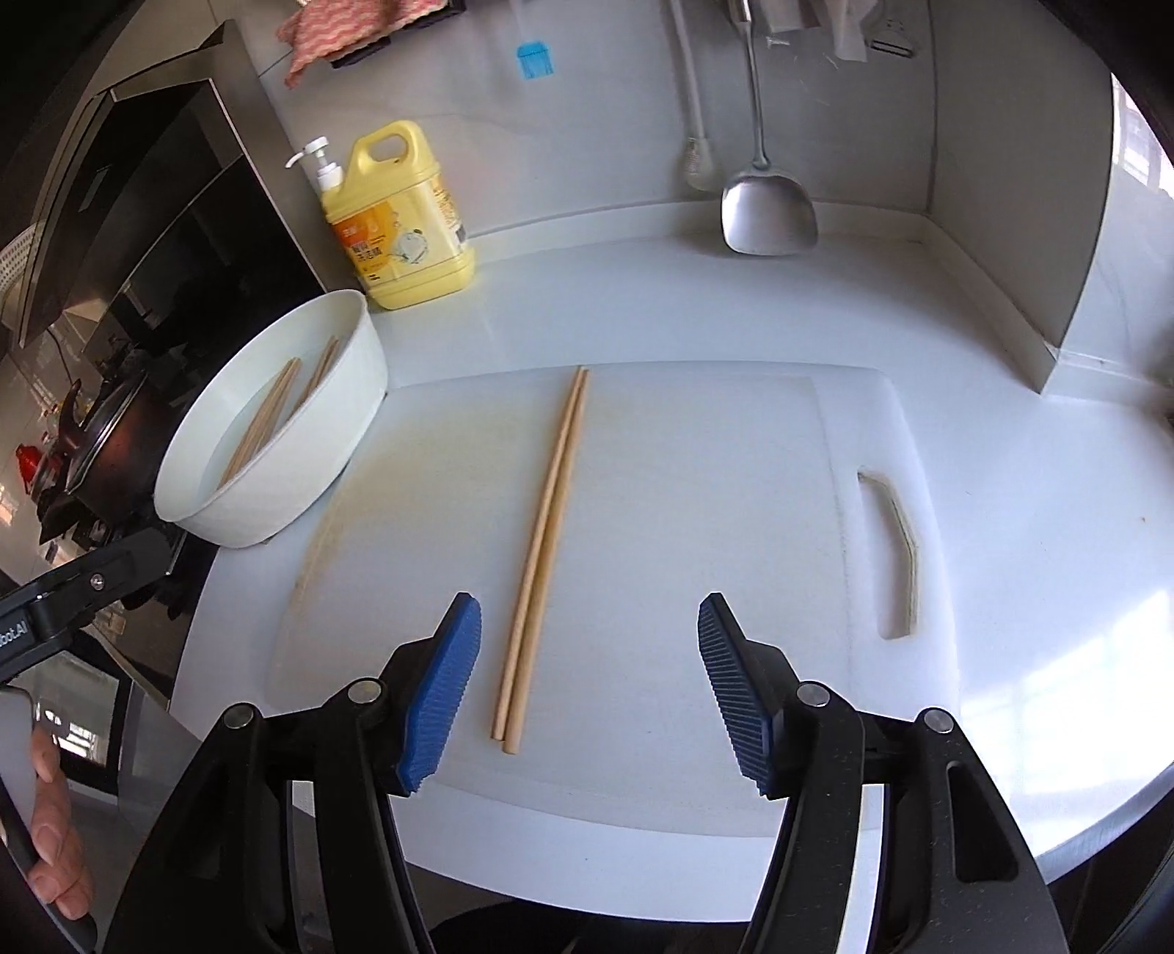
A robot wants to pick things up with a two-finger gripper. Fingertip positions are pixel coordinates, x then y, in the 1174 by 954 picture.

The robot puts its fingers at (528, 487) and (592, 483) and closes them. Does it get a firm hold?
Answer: Yes

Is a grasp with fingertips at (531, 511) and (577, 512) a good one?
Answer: Yes

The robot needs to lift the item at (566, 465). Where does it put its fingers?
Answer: [[499, 536], [601, 546]]

